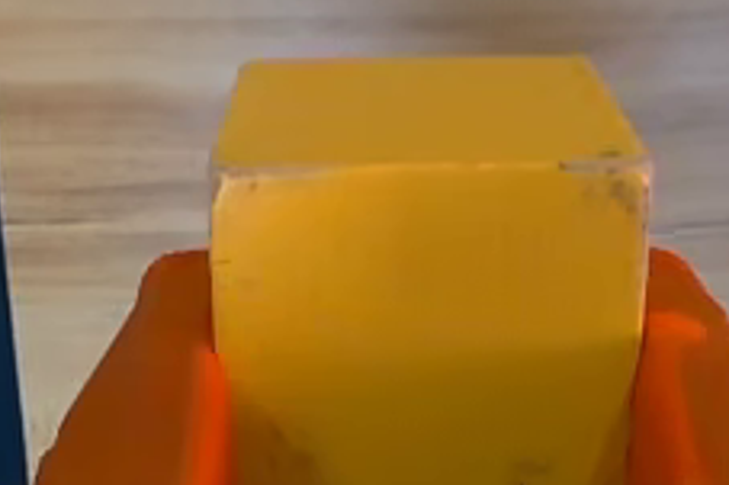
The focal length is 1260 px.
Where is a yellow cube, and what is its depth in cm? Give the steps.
Location: (425, 223)
Edges: (216, 306), (640, 306)
Apparent size = 640 - 216 = 424 px
Real size ≈ 4.1 cm
Depth = focal length · real size / apparent size = 1260 · 4.1 / 424 = 12.2 cm
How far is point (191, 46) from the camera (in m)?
0.258
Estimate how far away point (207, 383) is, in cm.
11.9
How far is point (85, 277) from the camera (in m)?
0.275
